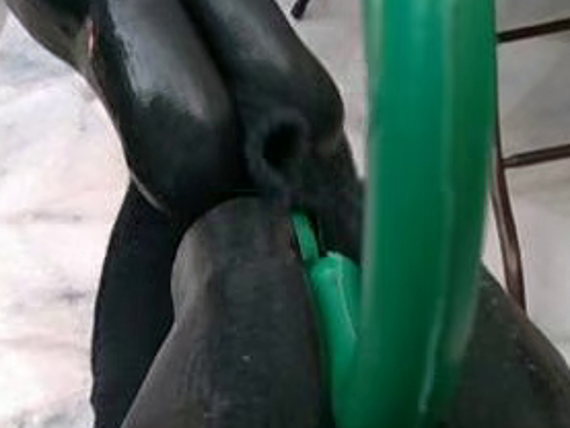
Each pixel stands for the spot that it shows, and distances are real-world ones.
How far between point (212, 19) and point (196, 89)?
0.40 inches

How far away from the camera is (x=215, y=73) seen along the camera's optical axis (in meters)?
0.093

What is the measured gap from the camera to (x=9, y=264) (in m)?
1.190

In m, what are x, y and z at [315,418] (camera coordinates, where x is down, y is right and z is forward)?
(0.015, 0.002, 0.062)

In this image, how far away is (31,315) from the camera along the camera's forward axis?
1.117m

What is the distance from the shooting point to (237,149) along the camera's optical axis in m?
0.089

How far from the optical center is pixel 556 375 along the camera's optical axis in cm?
7.0

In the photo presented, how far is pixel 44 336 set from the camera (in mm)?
1090

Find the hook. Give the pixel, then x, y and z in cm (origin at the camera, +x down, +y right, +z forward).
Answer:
(412,105), at (-0.9, 1.0, 6.7)

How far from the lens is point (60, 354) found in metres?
1.066

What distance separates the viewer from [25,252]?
120.3 cm

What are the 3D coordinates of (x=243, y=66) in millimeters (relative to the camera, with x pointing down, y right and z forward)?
(-16, -5, 93)
